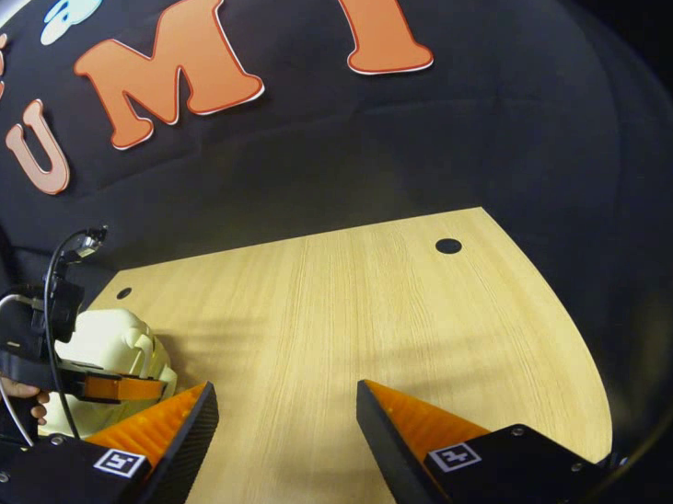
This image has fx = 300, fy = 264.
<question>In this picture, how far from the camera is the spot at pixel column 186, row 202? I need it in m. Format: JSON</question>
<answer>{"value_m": 0.618}</answer>
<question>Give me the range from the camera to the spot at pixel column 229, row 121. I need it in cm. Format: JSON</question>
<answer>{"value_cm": 49.5}</answer>
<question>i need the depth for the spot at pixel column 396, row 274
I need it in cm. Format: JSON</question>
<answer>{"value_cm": 53.0}</answer>
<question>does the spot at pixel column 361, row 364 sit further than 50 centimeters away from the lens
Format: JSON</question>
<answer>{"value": false}</answer>
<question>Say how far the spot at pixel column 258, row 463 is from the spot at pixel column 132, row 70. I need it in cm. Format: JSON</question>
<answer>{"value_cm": 78.3}</answer>
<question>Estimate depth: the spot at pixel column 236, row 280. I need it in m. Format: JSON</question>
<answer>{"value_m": 0.621}</answer>
